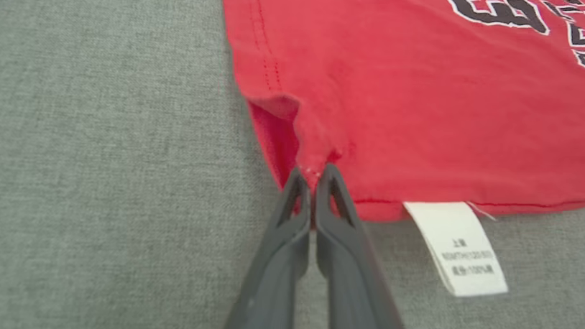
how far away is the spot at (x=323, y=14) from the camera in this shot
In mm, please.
approx. 168 mm

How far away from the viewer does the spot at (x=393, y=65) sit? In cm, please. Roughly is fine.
approx. 16 cm

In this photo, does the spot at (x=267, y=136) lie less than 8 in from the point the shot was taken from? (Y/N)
Y

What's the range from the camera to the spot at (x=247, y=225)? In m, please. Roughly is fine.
approx. 0.12 m

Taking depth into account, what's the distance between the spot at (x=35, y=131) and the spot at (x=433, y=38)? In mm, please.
approx. 183 mm

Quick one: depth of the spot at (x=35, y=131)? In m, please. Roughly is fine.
approx. 0.12 m

